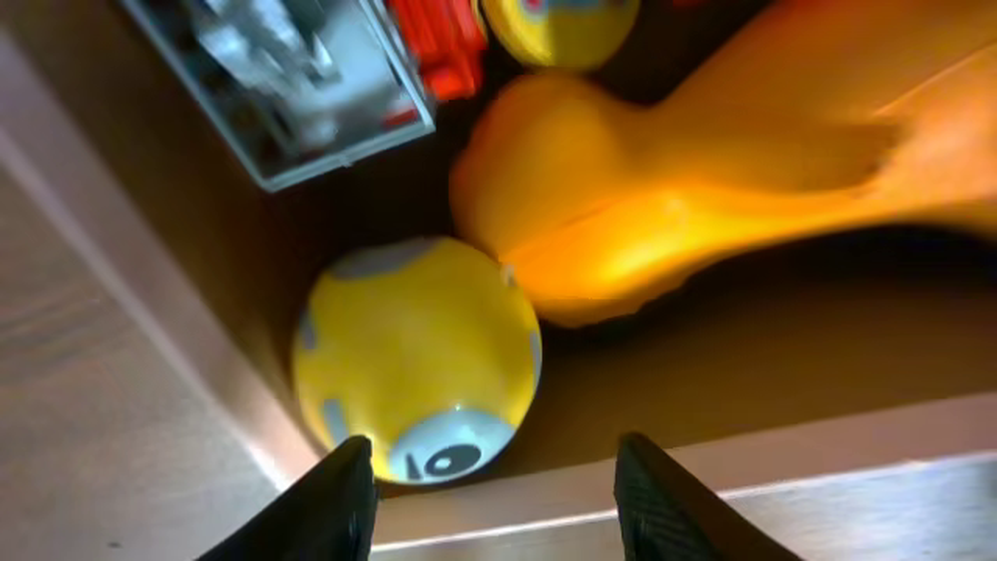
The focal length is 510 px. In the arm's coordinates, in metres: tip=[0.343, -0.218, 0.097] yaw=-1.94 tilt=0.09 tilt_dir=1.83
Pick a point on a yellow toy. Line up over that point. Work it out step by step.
Yellow toy: pixel (416, 343)
Spot straight below the gripper: (501, 394)
Offset right in the image ≈ -0.018 m
Offset up in the image ≈ 0.011 m
Image right, in the arm's axes = (cos(yaw), sin(yaw)) = (cos(-1.94), sin(-1.94)) = (-0.361, -0.933)
Image up, in the arm's axes = (-sin(yaw), cos(yaw)) = (0.933, -0.361)
Move = offset right × image right + offset up × image up = -0.018 × (-0.361, -0.933) + 0.011 × (0.933, -0.361) = (0.017, 0.013) m
Target = tip + move = (0.343, -0.218) + (0.017, 0.013) = (0.360, -0.205) m
Distance to move = √(0.017² + 0.013²) = 0.021 m
Lined up before moving (within 0.02 m)? 0.021 ≥ 0.02, so no
